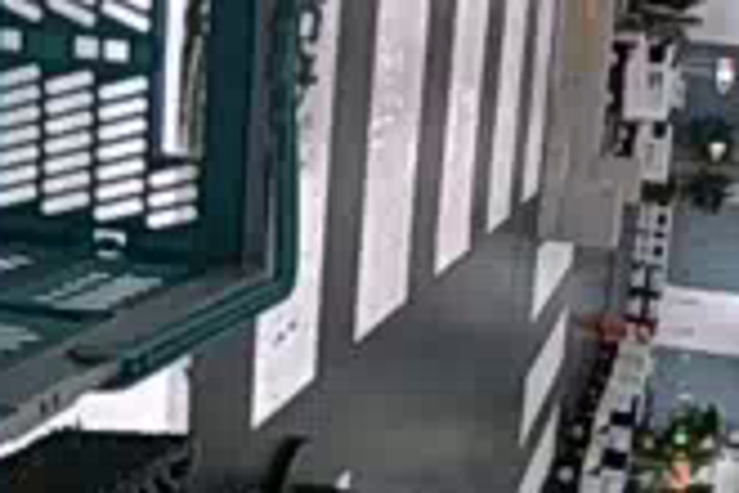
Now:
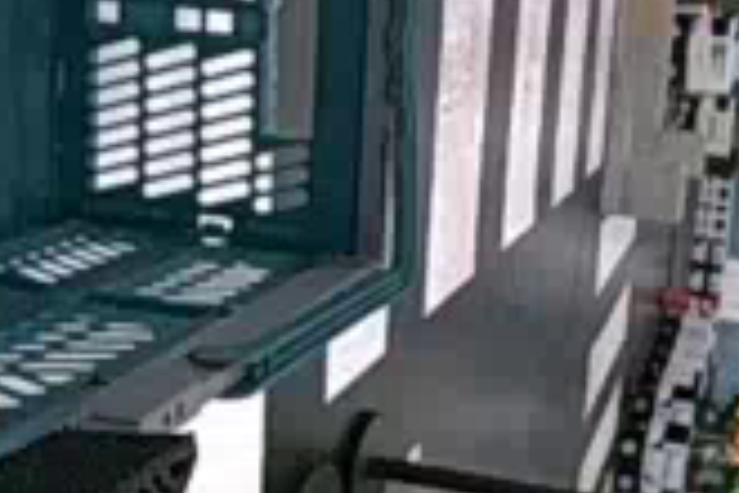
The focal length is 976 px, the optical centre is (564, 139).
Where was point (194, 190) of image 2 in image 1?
[90, 207]
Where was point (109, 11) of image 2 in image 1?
[12, 39]
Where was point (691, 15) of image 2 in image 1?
[629, 43]
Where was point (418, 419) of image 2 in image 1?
[348, 445]
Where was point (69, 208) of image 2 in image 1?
out of view
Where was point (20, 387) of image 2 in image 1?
out of view
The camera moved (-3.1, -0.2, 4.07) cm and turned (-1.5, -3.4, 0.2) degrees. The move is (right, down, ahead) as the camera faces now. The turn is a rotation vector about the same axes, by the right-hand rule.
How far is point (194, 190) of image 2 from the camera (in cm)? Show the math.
Same point in image 1: (90, 207)
Lens distortion: small
Without the rotation = (90, 207) rotated by (1.5, 3.4, -0.2) degrees = (160, 181)
Disparity in x = 160 - 194 = -34 px
Pixels from centre = 160 - 564 = -404 px
Depth = (focal length × move right - pixels from centre × move ahead) / disparity = (976 × (-3.1) - (-404) × 4.07) / (-34) = (-3025.6 - (-1644.28)) / (-34) = -1381.32 / (-34) = 40.6 cm
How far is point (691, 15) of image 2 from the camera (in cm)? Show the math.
Same point in image 1: (629, 43)
Lens distortion: small
Without the rotation = (629, 43) rotated by (1.5, 3.4, -0.2) degrees = (687, 16)
Disparity in x = 687 - 691 = -4 px, too small to triangulate
Estimated depth ≈ 919.1 cm
